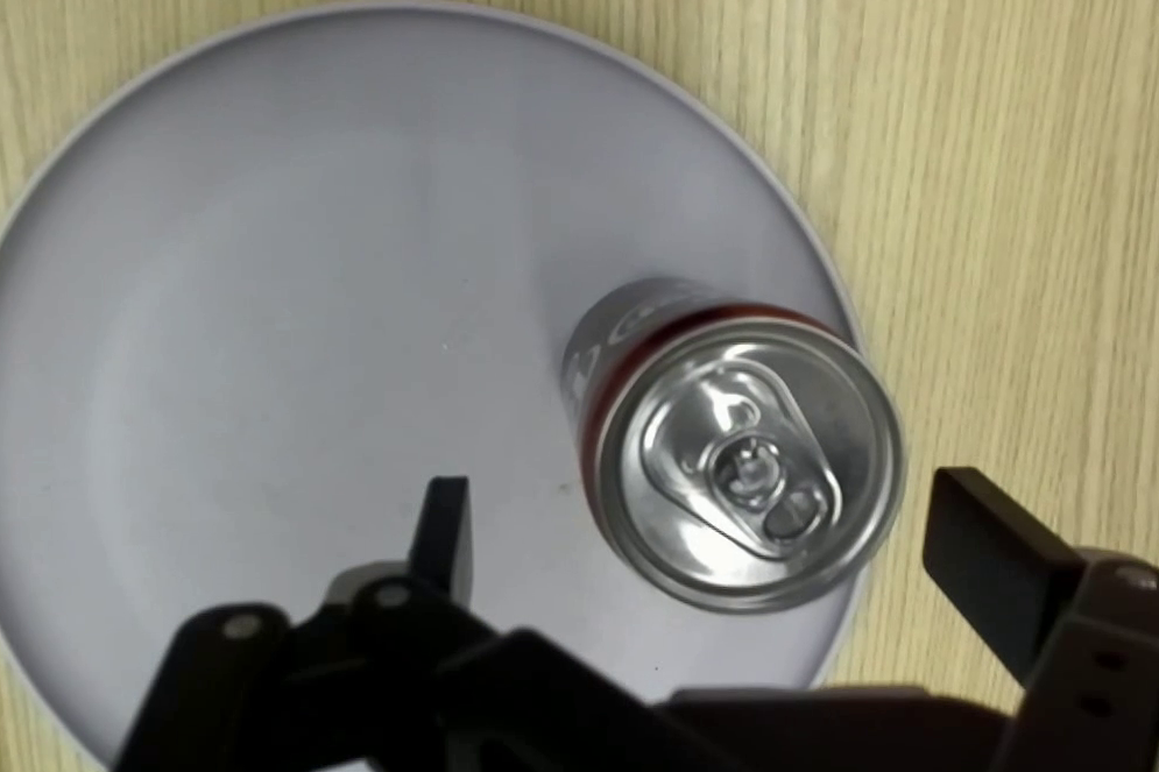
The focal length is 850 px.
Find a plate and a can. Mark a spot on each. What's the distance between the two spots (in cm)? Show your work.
Plate: pixel (312, 248), depth ≈ 24.2 cm
Can: pixel (732, 411), depth ≈ 14.6 cm
Gap across the image ≈ 10.8 cm
Depth gap = 24.2 - 14.6 = 9.6 cm
Total distance = sqrt(gap across the image^2 + depth gap^2) = sqrt(10.8^2 + 9.6^2) = 14.4 cm
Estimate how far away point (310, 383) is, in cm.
25.0
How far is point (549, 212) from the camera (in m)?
0.239
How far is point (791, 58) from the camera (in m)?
0.233
